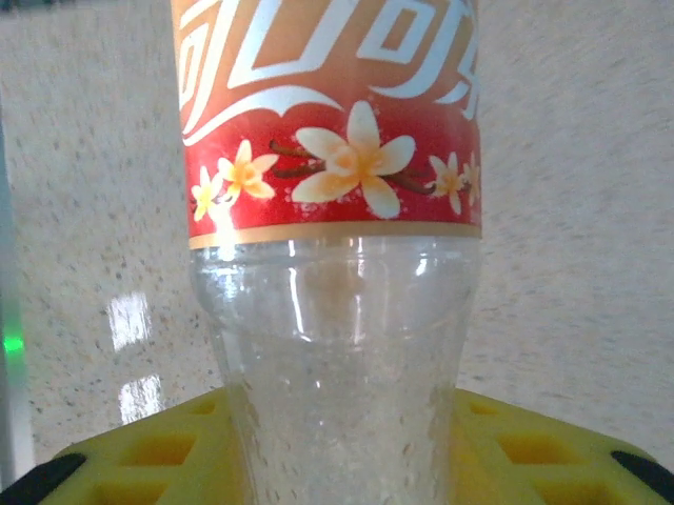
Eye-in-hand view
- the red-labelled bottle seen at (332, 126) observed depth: 7 cm
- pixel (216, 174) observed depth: 7 cm
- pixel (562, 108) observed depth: 28 cm
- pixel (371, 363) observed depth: 7 cm
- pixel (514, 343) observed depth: 25 cm
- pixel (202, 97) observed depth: 7 cm
